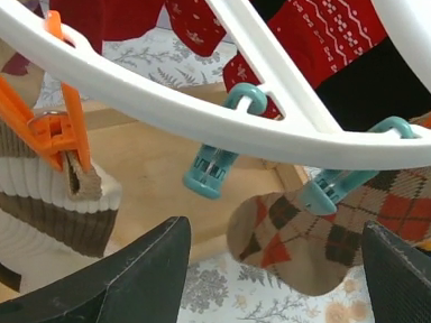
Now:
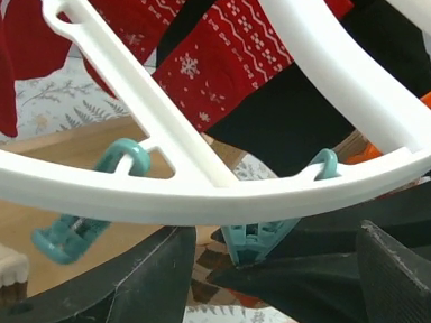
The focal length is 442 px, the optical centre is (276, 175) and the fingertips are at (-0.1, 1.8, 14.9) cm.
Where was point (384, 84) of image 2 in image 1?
out of view
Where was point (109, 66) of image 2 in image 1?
[229, 15]
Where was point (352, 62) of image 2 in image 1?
out of view
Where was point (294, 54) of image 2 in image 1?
[389, 26]
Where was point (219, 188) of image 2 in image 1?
[325, 134]
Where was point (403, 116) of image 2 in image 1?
out of view
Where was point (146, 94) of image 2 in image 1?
[262, 45]
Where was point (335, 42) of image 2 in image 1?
[428, 15]
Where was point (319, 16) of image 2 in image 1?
out of view
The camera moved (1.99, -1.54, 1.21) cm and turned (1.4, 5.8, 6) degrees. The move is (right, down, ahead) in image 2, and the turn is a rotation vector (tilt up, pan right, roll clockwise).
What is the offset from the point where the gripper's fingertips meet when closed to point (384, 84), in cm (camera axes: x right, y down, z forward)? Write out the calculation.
Same point in image 1: out of view, so can't triangulate
Estimated depth ≈ 18.0 cm
Right of the camera = (x - centre x) * depth / focal length = (384 - 276) * 18.0 / 442 = 4.4 cm
Down from the camera = (y - centre y) * depth / focal length = (84 - 175) * 18.0 / 442 = -3.7 cm
From the fingertips = (right, down, depth) - fingertips = (4.4, -3.7, 18.0) - (-0.1, 1.8, 14.9) = (4.5, -5.5, 3.1) cm
If I closed now, would that point be between the fingertips? no
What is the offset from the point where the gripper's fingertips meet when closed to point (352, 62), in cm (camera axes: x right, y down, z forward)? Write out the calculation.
Same point in image 1: out of view, so can't triangulate
Estimated depth ≈ 18.1 cm
Right of the camera = (x - centre x) * depth / focal length = (352 - 276) * 18.1 / 442 = 3.1 cm
Down from the camera = (y - centre y) * depth / focal length = (62 - 175) * 18.1 / 442 = -4.6 cm
From the fingertips = (right, down, depth) - fingertips = (3.1, -4.6, 18.1) - (-0.1, 1.8, 14.9) = (3.2, -6.4, 3.2) cm
If I closed now, would that point be between the fingertips? no
